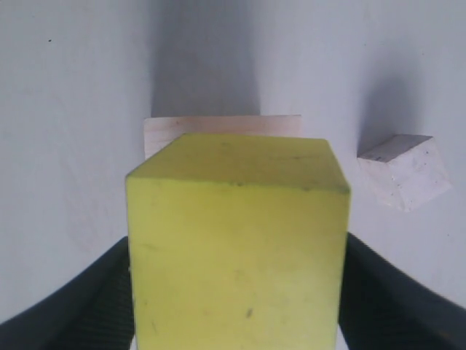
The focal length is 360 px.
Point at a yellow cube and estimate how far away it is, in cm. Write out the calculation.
Location: (237, 249)
Opposite edges: (129, 241), (346, 241)
Apparent size = 346 − 129 = 217 px
Real size ≈ 5.8 cm
Distance from the camera = focal length × real size / apparent size = 360 × 5.8 / 217 = 9.6 cm
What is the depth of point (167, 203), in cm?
9.6
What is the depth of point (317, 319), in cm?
10.0
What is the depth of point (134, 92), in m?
0.247
